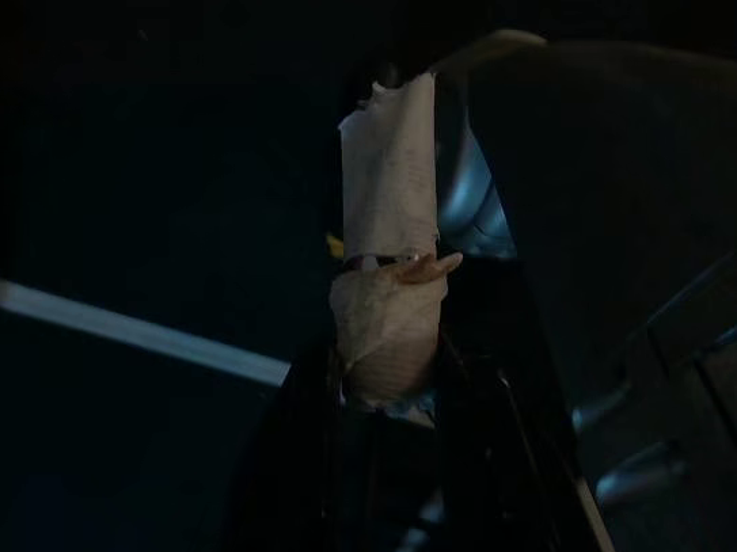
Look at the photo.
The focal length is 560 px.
<question>what depth is pixel (401, 191) at
A: 10 cm
B: 5 cm
C: 20 cm</question>
<answer>A</answer>
<question>Please tell me the depth of pixel (376, 368) as seen from the camera.
A: 19 cm
B: 9 cm</question>
<answer>B</answer>
<question>What's the camera's distance to pixel (436, 301)?
A: 14 cm
B: 4 cm
C: 9 cm
D: 6 cm</question>
<answer>C</answer>
